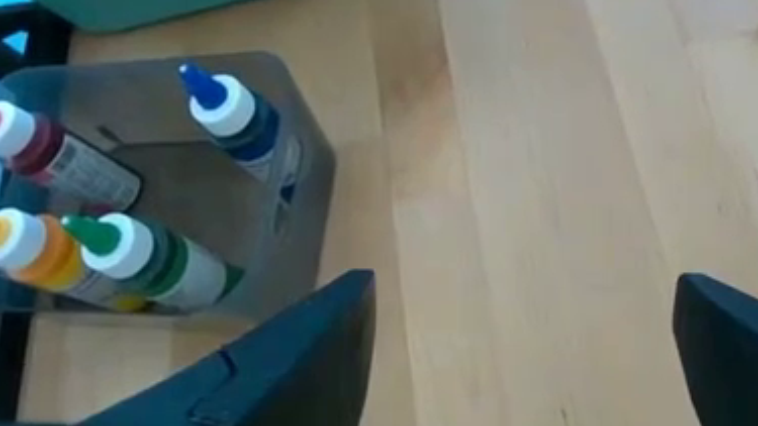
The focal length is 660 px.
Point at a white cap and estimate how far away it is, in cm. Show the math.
Position in the image: (126, 259)
Opposite edges: (105, 272), (132, 218)
Span in pixels = sqrt((132 - 105)^2 + (272 - 218)^2) = 60 px
Physical span ≈ 2.7 cm
Depth = focal length * physical span / span in pixels = 660 * 2.7 / 60 = 29.7 cm
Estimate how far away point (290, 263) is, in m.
0.34
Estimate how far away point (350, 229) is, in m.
0.38
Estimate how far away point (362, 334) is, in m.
0.10
